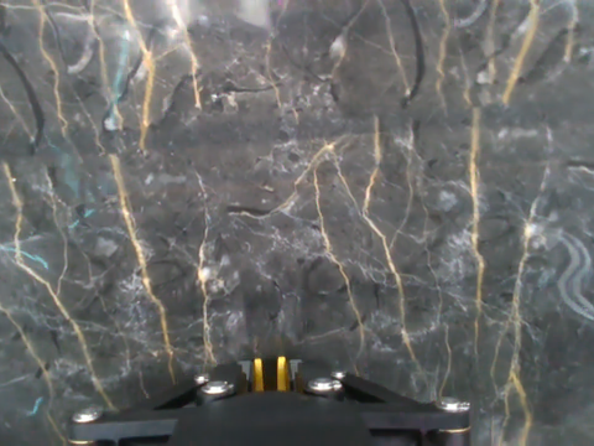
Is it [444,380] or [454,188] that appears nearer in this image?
[454,188]

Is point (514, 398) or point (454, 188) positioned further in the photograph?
point (514, 398)

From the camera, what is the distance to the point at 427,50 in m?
0.214

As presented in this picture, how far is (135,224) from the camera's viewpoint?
228 millimetres

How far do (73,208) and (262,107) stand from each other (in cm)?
8.6

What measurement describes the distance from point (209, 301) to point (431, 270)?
10.0 centimetres

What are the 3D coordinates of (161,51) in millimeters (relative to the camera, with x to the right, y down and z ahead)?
(-49, -62, 202)

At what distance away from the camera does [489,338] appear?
0.273 meters

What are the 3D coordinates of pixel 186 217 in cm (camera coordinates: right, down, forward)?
(-4.6, -0.2, 22.9)

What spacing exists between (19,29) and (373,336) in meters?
0.194

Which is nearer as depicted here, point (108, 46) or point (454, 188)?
point (108, 46)

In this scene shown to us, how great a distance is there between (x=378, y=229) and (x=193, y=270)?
0.268ft

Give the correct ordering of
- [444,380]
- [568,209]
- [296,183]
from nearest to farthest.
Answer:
[296,183], [568,209], [444,380]

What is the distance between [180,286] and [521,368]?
0.569 ft

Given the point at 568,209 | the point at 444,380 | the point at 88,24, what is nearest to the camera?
the point at 88,24

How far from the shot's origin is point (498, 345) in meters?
0.276

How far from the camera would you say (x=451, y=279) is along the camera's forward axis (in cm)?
25.8

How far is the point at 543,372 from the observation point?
28.6 centimetres

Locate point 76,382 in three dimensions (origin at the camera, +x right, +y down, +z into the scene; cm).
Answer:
(-10.1, 7.3, 25.5)

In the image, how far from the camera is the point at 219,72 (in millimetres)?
208

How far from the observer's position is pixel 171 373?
0.259 meters

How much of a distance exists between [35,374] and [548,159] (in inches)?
9.59

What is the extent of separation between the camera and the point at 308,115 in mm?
218
